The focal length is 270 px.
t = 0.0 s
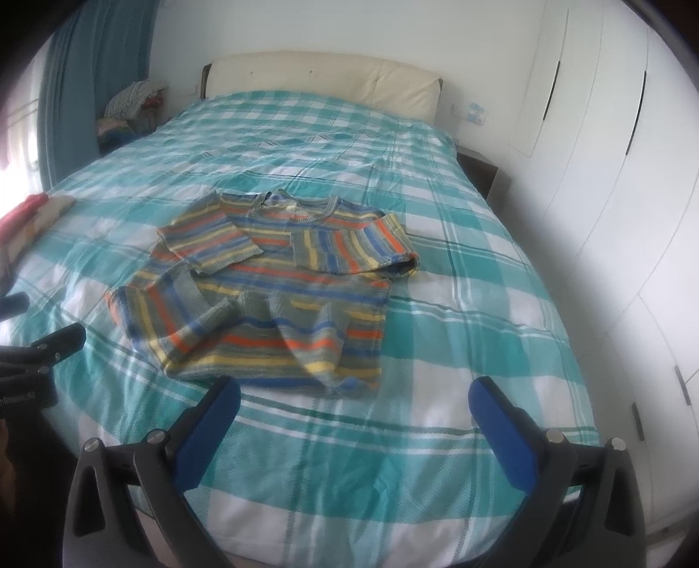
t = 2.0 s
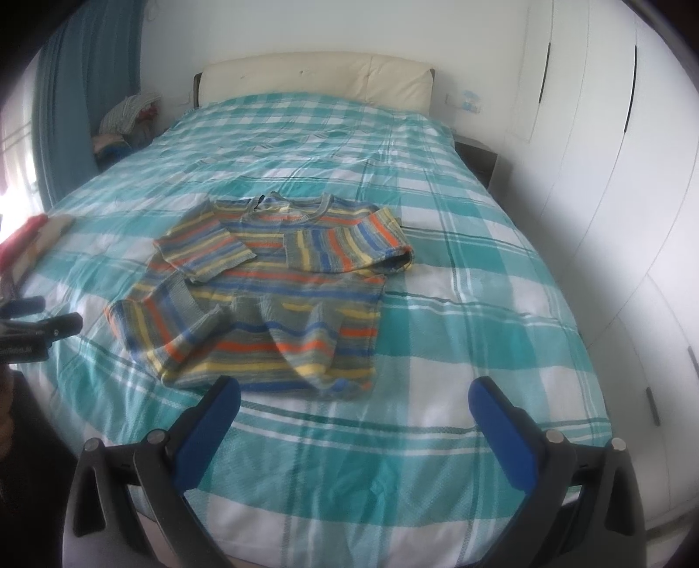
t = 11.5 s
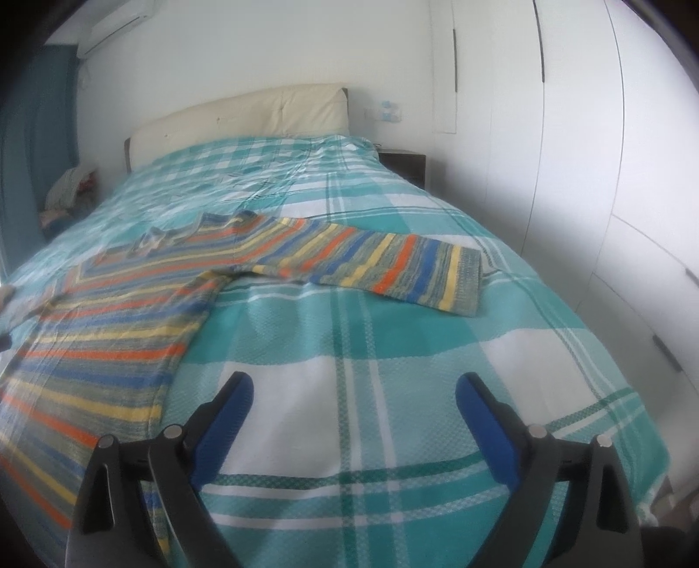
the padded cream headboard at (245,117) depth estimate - 129.5 centimeters
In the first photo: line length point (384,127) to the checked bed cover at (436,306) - 130.1 centimeters
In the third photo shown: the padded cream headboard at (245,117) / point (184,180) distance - 58.3 centimeters
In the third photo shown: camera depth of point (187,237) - 36.7 centimeters
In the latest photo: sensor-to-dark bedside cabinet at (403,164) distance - 146.9 centimeters
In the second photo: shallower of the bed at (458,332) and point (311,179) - The bed at (458,332)
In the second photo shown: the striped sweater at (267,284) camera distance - 32.7 centimeters
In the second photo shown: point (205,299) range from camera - 30.1 centimeters
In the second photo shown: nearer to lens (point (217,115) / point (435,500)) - Point (435,500)
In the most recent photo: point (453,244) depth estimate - 29.4 centimeters
